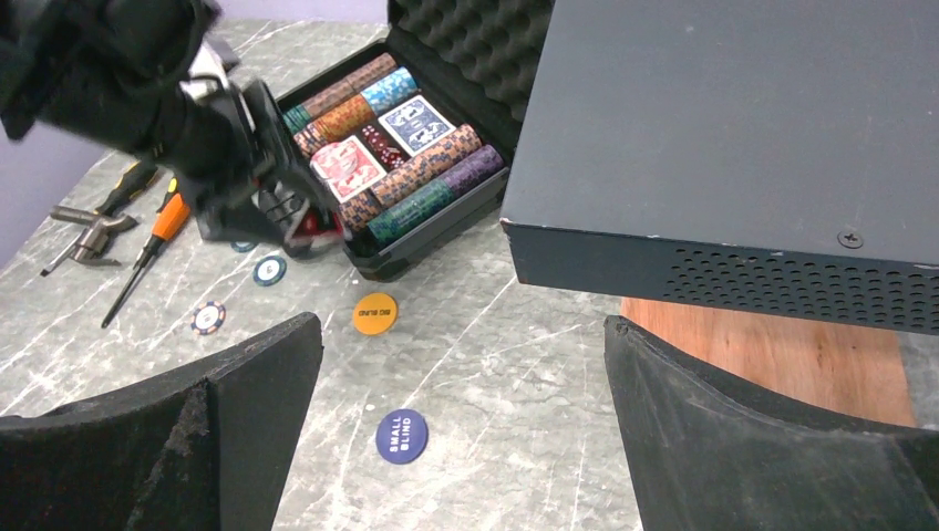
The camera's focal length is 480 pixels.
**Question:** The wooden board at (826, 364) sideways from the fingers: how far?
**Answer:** Right: 11.5 in

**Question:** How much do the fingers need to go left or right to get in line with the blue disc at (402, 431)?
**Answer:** Left: 2.5 in

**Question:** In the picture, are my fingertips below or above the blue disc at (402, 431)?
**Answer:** Above

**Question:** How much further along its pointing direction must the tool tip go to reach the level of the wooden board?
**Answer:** Approx. 4.3 in

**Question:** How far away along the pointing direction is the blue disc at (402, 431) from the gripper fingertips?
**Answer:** Approx. 3.2 in

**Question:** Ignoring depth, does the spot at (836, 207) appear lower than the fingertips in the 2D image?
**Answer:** No

